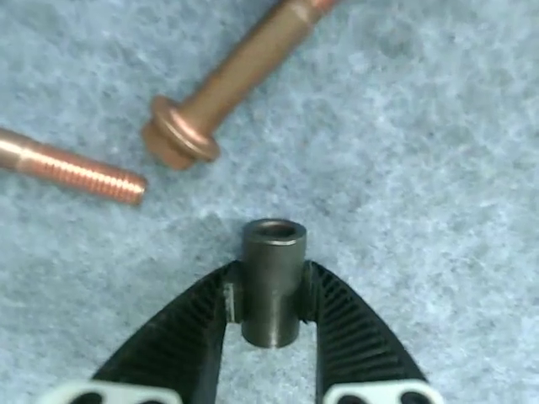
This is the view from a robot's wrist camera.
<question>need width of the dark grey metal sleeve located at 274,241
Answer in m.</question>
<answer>0.017 m</answer>
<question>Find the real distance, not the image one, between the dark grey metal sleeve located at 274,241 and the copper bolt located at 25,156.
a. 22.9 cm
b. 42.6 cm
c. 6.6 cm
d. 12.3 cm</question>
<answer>c</answer>
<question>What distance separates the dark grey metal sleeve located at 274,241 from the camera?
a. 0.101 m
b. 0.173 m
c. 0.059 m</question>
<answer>a</answer>
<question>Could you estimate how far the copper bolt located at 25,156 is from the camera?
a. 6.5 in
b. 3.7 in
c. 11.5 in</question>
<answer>b</answer>
